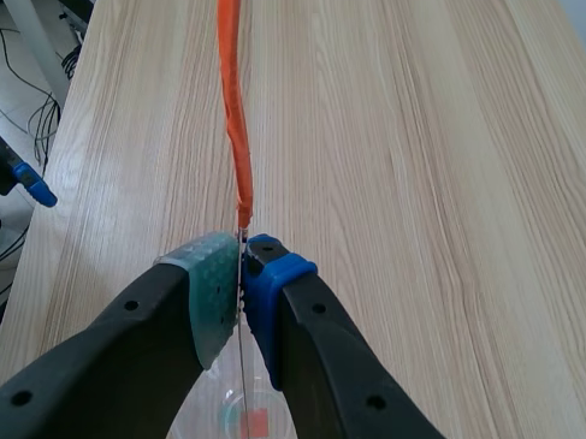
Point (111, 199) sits 45 cm from the camera.
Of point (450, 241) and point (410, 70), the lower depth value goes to point (450, 241).
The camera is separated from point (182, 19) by 60 cm.
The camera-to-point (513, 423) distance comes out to 34 cm.
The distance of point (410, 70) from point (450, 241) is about 23 cm.
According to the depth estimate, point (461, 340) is 37 cm from the camera.
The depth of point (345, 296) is 40 cm.
